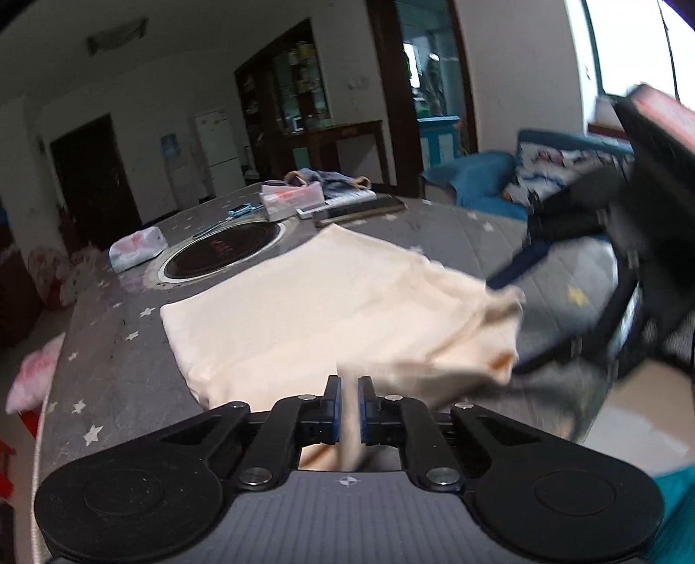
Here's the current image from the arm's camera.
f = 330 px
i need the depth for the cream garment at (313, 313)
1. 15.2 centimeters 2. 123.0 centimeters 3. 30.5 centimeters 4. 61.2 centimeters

3

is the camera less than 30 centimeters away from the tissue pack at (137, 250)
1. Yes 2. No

2

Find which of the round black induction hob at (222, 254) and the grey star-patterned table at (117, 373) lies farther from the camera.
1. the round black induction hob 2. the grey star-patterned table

1

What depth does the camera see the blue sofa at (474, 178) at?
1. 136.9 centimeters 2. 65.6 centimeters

1

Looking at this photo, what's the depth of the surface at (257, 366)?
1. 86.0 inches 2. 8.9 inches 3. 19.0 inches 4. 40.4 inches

2

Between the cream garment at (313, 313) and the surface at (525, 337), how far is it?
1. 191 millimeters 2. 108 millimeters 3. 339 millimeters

1

